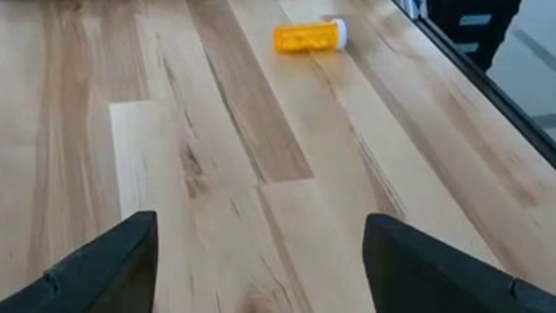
What depth would a depth sensor at the camera report for the orange medicine bottle @ [320, 36]? In centimeters, please. -> 45.7
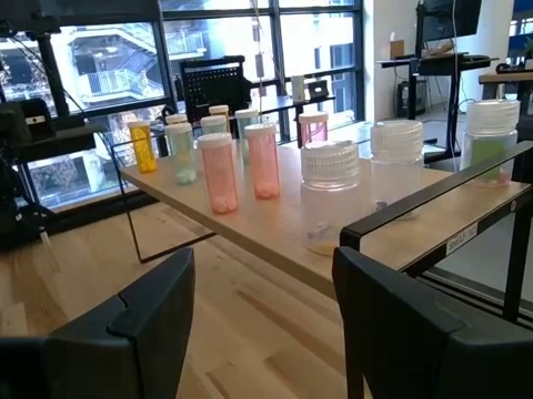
What depth would a depth sensor at the camera report for the white cap @ [214, 140]? In centimeters, please. -> 27.5
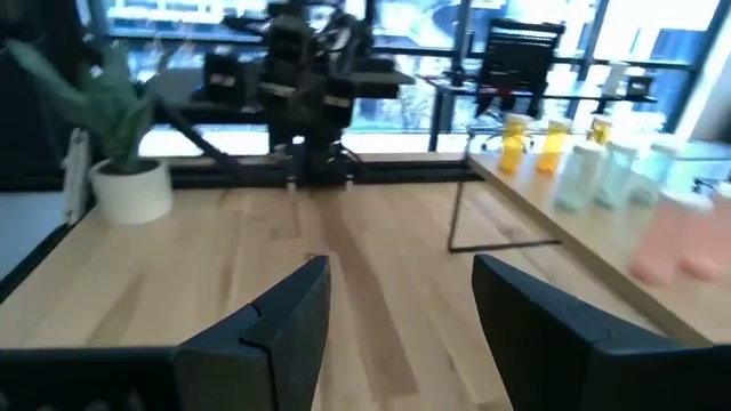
What depth would a depth sensor at the camera report for the white cap @ [697, 203]? In centimeters, please. -> 22.8
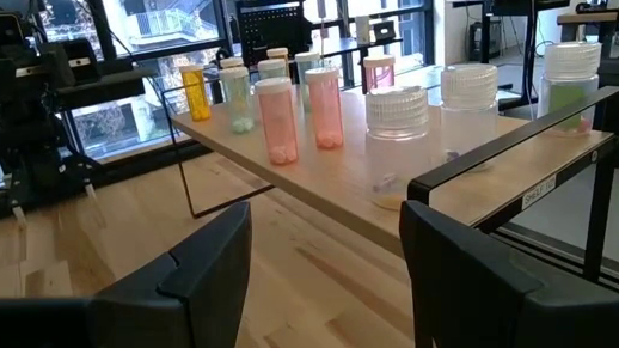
What depth would a depth sensor at the camera report for the bottle @ [324, 78]? In centimeters, please. -> 28.9
